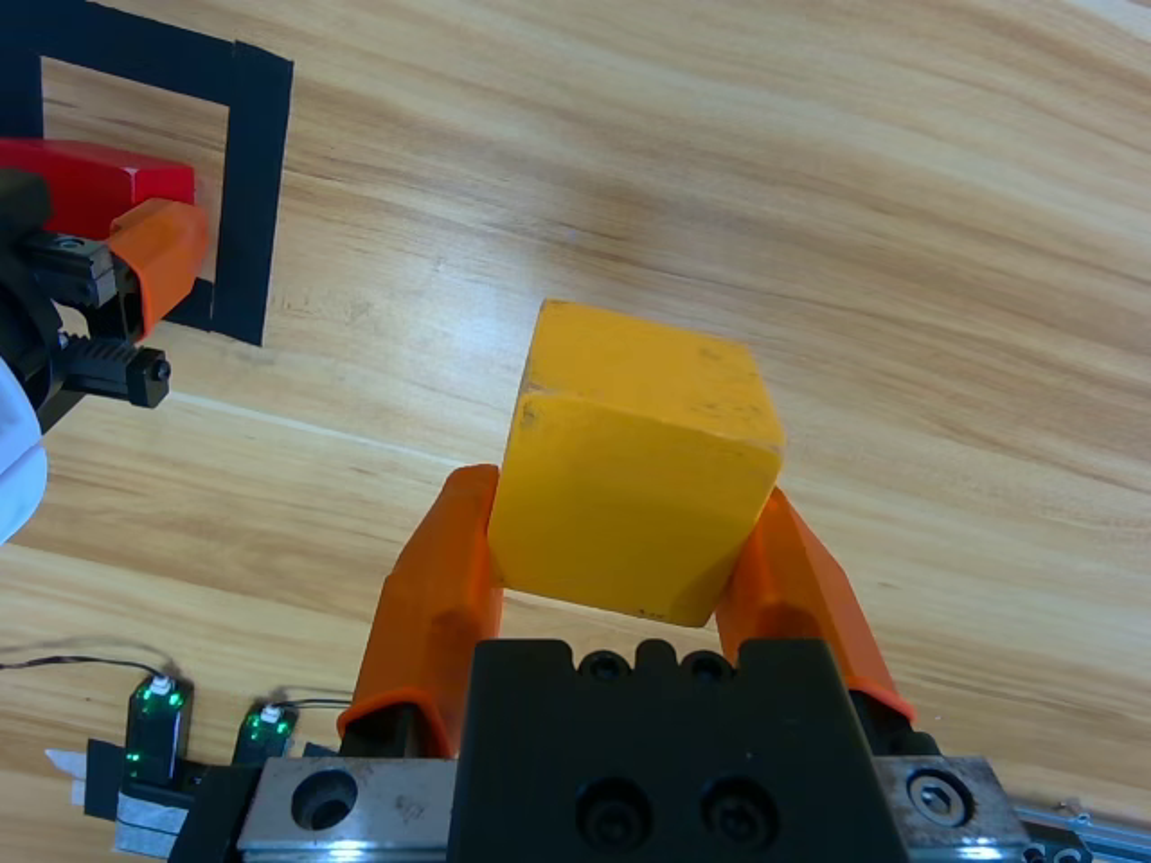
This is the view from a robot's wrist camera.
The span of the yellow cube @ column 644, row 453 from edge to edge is 42 mm.
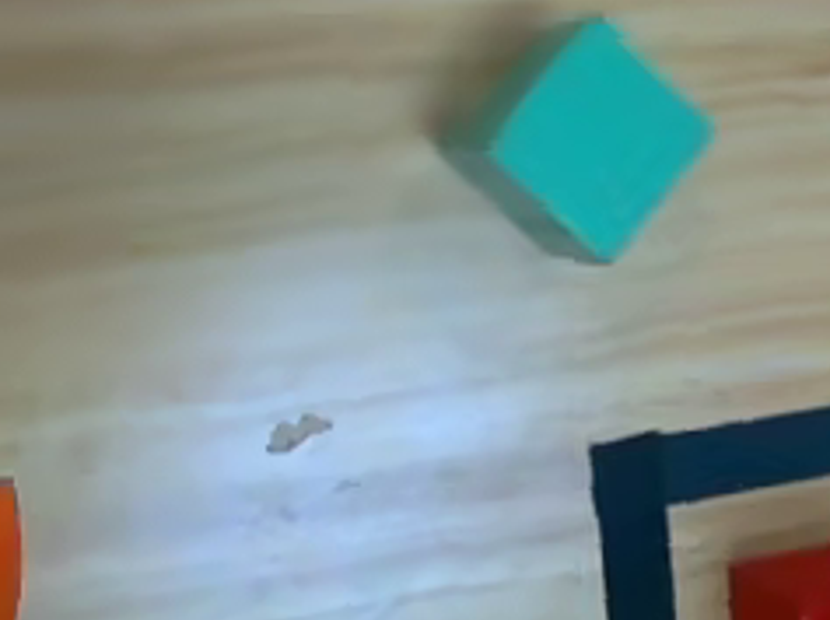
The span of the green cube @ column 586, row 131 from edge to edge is 44 mm.
